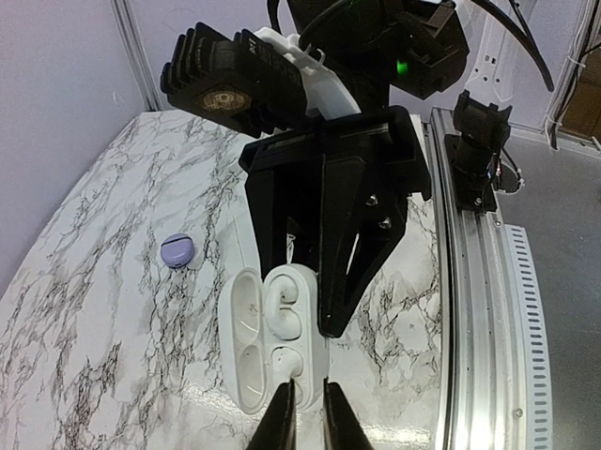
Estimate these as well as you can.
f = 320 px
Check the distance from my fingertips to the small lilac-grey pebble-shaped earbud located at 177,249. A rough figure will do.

36cm

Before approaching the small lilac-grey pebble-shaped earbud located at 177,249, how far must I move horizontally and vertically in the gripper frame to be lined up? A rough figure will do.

left 17cm and down 10cm

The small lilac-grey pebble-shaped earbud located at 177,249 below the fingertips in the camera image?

no

